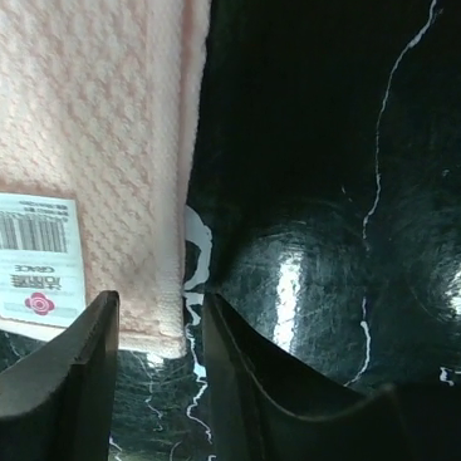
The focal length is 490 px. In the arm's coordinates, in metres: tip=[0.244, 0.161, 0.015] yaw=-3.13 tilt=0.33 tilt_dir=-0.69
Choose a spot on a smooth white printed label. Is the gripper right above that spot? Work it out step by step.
Smooth white printed label: pixel (28, 231)
Going straight down, the gripper lands at: (160, 304)
Gap right in the picture ≈ -0.038 m
Gap up in the picture ≈ 0.022 m
Picture right, in the arm's axes = (cos(yaw), sin(yaw)) = (cos(-3.13), sin(-3.13)) = (-1.000, -0.012)
Picture up, in the arm's axes = (-sin(yaw), cos(yaw)) = (0.012, -1.000)
Move = gap right · picture right + gap up · picture up = -0.038 · (-1.000, -0.012) + 0.022 · (0.012, -1.000) = (0.038, -0.022) m
Target = tip + move = (0.244, 0.161) + (0.038, -0.022) = (0.282, 0.139) m
Distance to move = √(0.038² + (-0.022)²) = 0.044 m
Lined up (within 0.02 m)? 0.044 ≥ 0.02, so no
